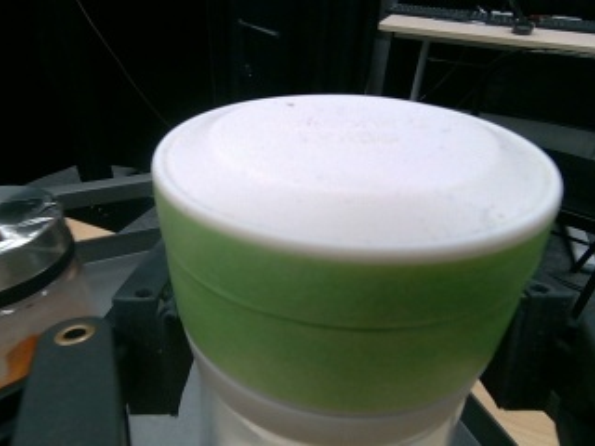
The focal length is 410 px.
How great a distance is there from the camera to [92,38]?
112.0 centimetres

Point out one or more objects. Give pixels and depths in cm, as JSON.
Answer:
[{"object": "tub", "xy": [357, 270], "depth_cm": 4.8}]

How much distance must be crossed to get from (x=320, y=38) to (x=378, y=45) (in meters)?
0.31

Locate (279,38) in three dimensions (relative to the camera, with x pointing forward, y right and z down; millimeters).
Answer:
(1901, -85, -874)

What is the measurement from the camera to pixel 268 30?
1770mm

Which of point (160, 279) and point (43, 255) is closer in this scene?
point (160, 279)

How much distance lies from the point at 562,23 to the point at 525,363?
6.511 ft

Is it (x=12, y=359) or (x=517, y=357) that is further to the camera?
(x=12, y=359)

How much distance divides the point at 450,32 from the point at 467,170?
1.70 metres

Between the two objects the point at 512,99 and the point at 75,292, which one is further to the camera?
the point at 512,99

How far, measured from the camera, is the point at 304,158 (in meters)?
0.06

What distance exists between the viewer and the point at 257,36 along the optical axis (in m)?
1.71

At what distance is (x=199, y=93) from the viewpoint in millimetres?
1294

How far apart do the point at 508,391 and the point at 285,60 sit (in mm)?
2144

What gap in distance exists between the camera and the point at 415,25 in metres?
1.61

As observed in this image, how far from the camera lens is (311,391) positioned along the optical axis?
0.06 metres

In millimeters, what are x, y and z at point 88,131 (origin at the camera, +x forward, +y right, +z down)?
(1193, -630, -277)

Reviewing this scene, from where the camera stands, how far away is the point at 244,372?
63mm
